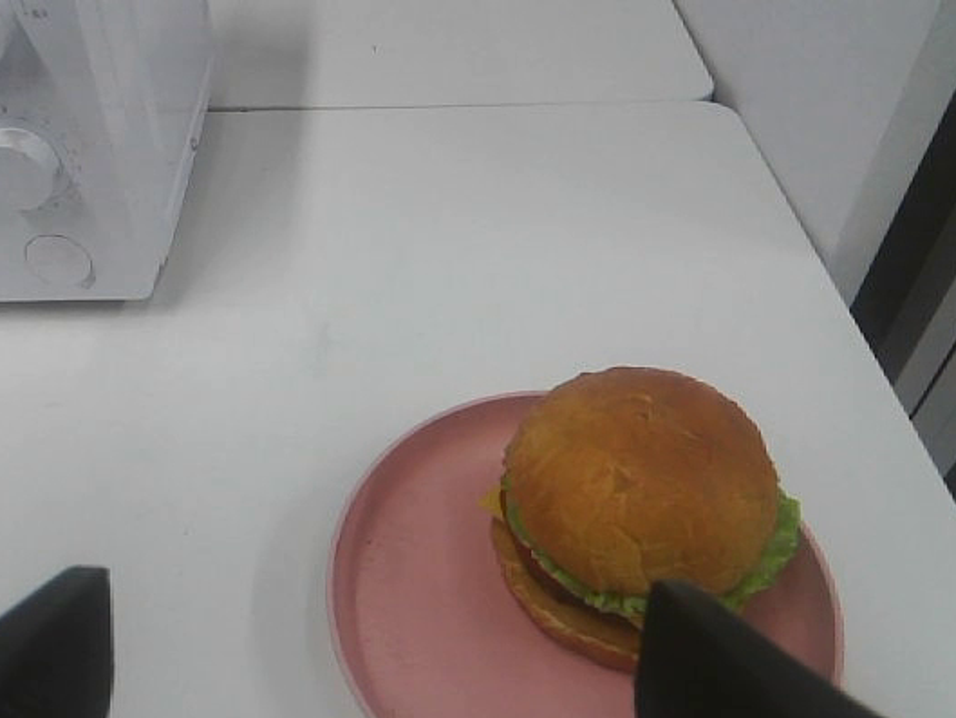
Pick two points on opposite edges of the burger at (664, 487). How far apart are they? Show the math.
Real size ≈ 11.8 cm
Edge pixels: (504, 581), (760, 432)
Size in the image = √((760 − 504)² + (581 − 432)²) = 296 px
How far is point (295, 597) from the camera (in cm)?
40.3
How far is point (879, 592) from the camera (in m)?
0.400
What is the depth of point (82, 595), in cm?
10.1
